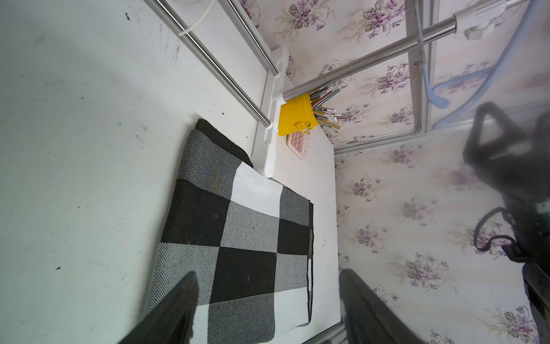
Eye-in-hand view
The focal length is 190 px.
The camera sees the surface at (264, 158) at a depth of 394 millimetres.
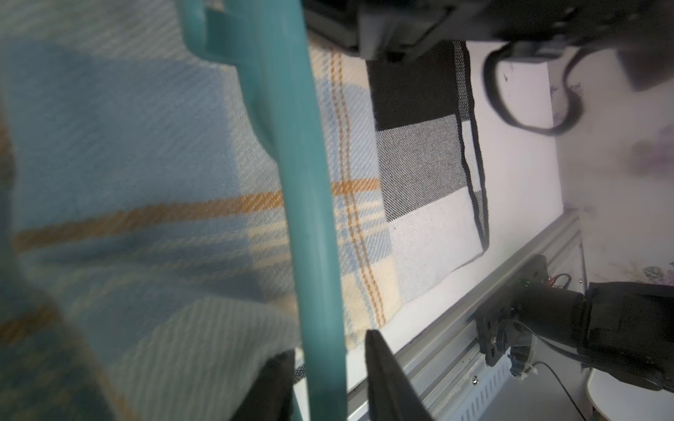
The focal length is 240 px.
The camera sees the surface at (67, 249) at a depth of 74 millimetres.
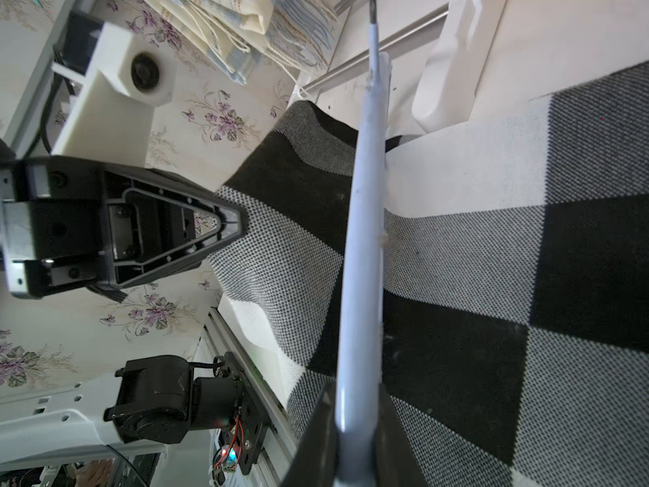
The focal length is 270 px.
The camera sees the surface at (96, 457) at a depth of 329 millimetres.
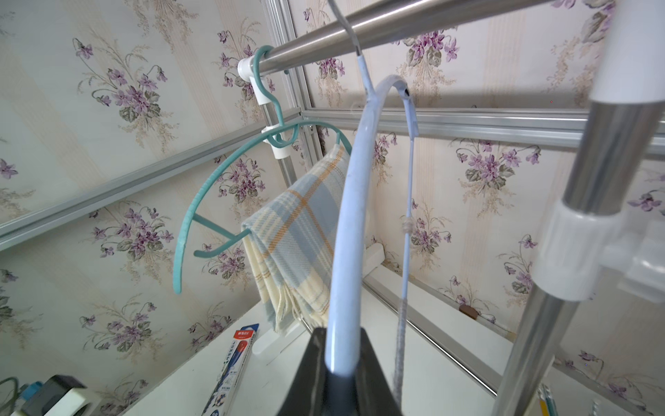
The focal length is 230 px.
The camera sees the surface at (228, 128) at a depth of 523 millimetres.
